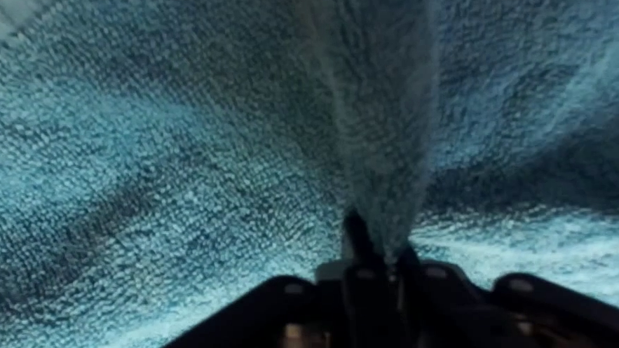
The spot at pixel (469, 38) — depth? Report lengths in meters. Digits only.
0.153

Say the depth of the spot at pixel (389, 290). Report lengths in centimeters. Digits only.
11.8

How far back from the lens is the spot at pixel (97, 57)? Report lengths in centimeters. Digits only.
14.2

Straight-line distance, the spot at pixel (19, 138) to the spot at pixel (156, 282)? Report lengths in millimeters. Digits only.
60

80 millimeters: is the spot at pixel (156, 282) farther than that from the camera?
Yes.

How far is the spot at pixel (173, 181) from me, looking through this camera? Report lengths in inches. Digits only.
6.3

